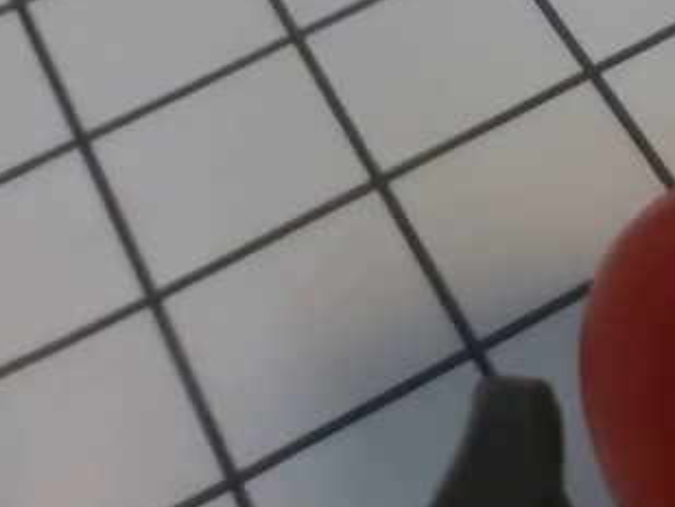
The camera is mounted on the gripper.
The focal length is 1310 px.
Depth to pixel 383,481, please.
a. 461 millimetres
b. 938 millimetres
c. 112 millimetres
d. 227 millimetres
d

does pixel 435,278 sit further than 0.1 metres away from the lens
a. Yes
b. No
a

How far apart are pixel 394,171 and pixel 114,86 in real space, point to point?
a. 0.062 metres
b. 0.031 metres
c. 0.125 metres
a

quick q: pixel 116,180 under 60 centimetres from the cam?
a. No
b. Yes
b

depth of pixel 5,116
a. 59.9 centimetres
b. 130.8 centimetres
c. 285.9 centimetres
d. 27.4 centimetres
d

